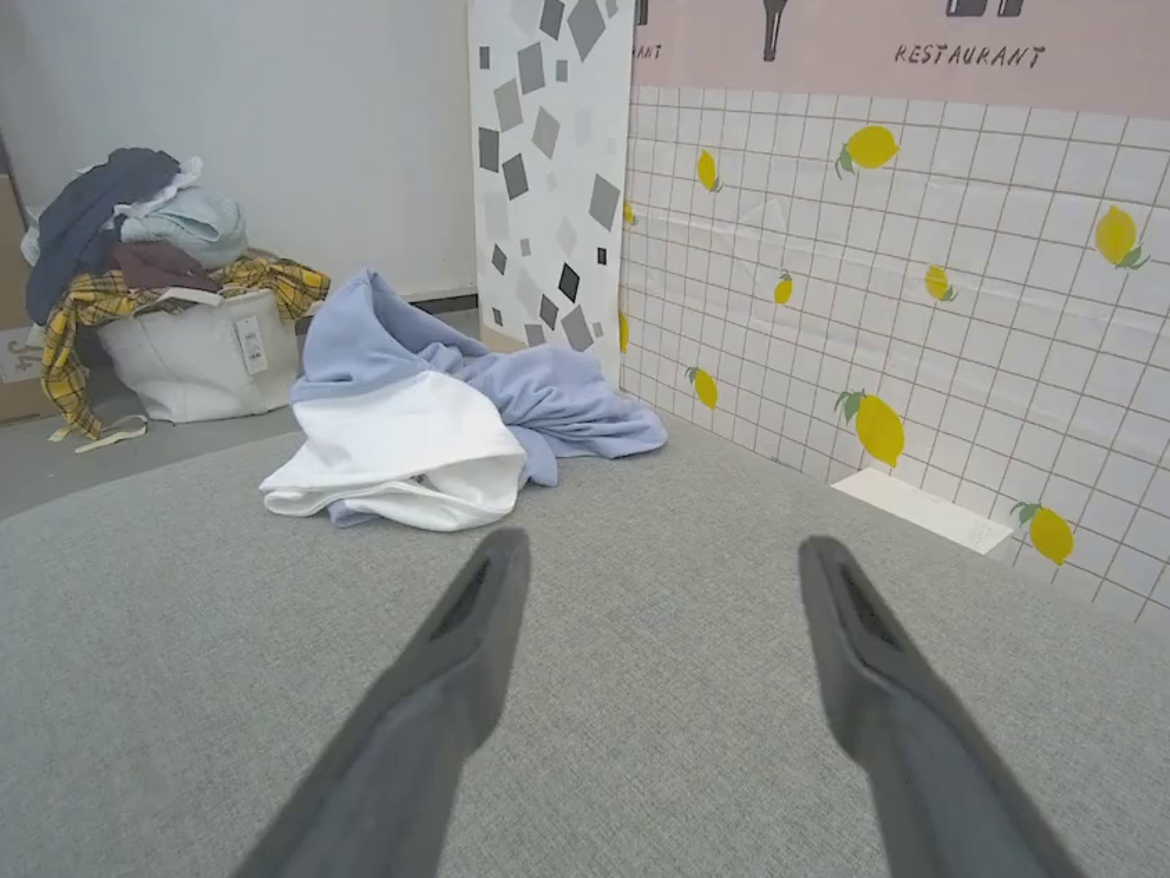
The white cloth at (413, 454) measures 8 centimeters across.
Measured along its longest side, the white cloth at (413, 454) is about 13 centimeters.
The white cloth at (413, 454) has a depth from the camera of 38 centimeters.
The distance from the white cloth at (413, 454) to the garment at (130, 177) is 125 centimeters.
